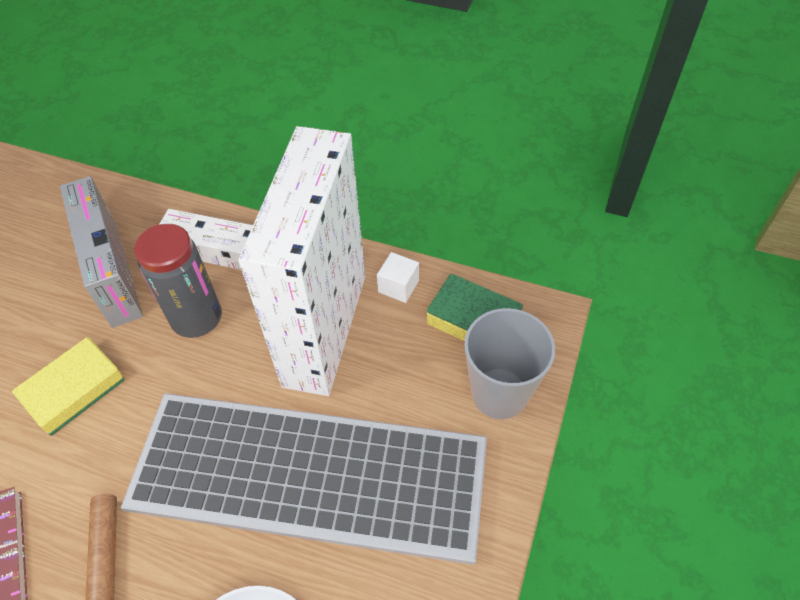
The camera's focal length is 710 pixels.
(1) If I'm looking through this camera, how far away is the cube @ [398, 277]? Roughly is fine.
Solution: Approximately 84 cm
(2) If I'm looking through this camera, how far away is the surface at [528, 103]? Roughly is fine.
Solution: Approximately 224 cm
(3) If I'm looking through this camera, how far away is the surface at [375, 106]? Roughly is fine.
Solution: Approximately 225 cm
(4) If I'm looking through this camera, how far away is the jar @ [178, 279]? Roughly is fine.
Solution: Approximately 74 cm
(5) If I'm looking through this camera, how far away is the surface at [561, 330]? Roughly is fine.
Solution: Approximately 84 cm
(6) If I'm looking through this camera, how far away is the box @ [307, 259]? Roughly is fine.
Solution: Approximately 61 cm
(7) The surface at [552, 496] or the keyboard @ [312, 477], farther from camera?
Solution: The surface at [552, 496]
